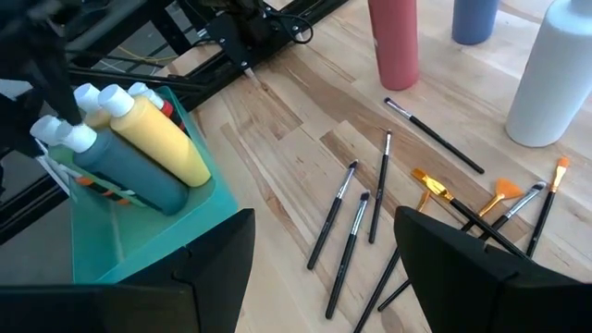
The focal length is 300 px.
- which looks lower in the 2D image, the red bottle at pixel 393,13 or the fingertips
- the fingertips
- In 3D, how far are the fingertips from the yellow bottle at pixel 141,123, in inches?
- 11.3in
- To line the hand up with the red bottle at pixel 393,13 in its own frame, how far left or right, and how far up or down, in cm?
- 8.3cm to the right, 9.5cm up
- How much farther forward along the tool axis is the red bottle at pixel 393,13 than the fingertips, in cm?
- 24.6cm
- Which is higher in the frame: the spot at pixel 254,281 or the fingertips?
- the fingertips
